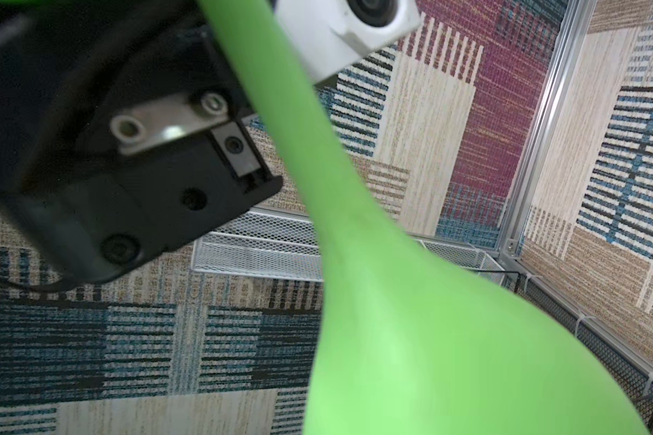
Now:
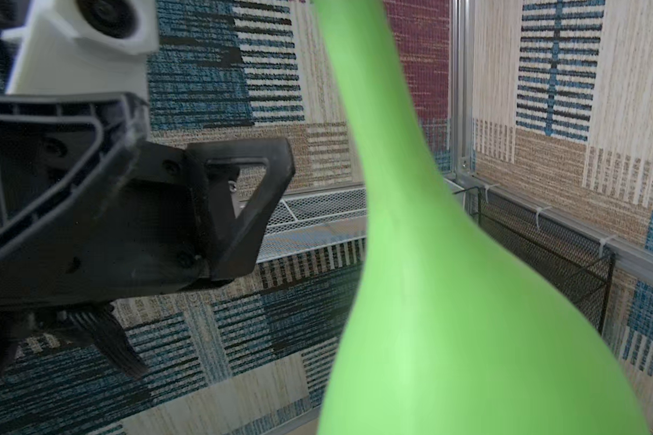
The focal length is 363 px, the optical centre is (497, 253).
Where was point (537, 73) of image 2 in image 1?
[612, 179]
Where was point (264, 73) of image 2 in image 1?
[351, 103]
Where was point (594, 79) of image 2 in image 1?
out of view
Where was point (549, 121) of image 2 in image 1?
[613, 229]
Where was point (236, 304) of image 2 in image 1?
[234, 314]
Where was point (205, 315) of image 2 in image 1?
[198, 316]
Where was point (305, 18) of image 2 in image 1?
[406, 69]
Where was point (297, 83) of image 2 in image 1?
[378, 121]
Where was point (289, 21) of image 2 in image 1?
[391, 67]
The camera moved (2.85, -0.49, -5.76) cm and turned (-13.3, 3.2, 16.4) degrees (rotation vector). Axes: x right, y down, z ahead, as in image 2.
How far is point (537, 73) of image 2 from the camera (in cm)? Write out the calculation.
In image 1: (612, 179)
Lens distortion: small, but non-square pixels can throw off triangulation
Estimated depth ≈ 59.1 cm
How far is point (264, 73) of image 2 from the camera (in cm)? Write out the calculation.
In image 1: (351, 103)
Lens distortion: small, but non-square pixels can throw off triangulation
Estimated depth ≈ 52.2 cm
